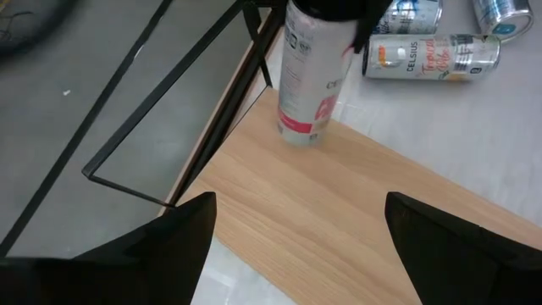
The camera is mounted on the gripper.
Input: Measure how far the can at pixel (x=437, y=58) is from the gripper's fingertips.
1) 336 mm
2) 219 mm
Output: 1
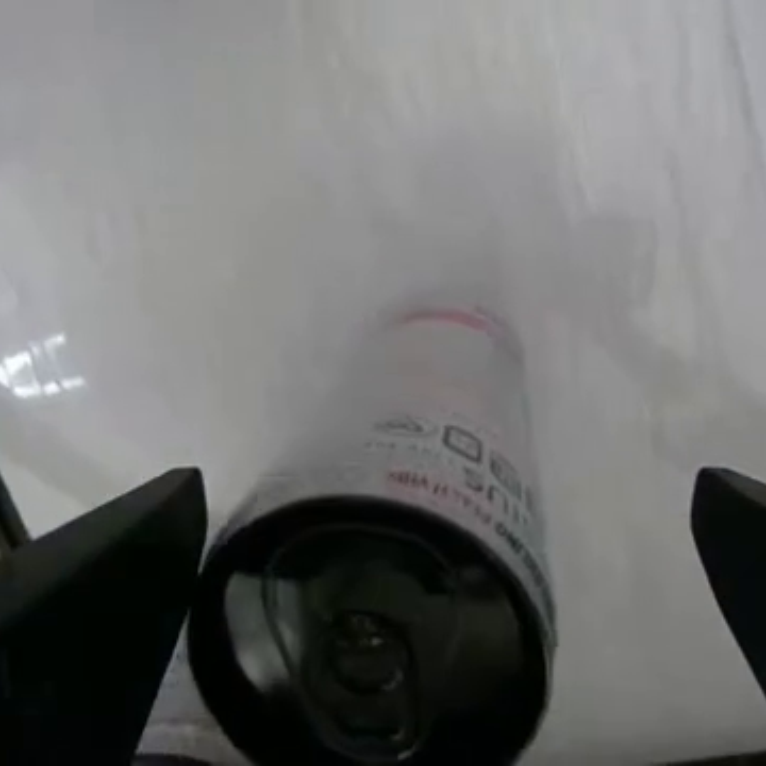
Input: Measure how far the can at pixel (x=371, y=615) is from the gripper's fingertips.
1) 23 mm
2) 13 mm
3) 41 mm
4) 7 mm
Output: 1
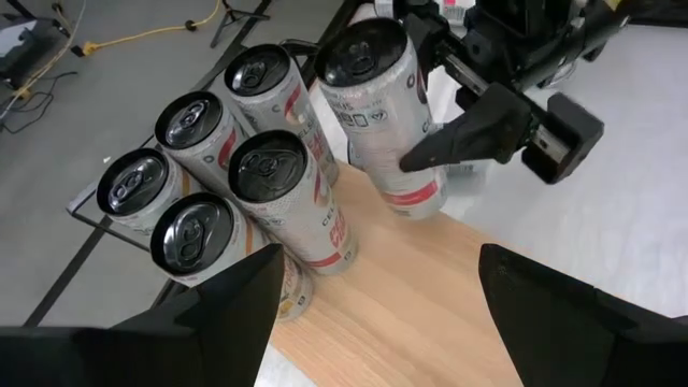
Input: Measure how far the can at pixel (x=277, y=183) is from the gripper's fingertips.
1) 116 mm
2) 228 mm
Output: 1
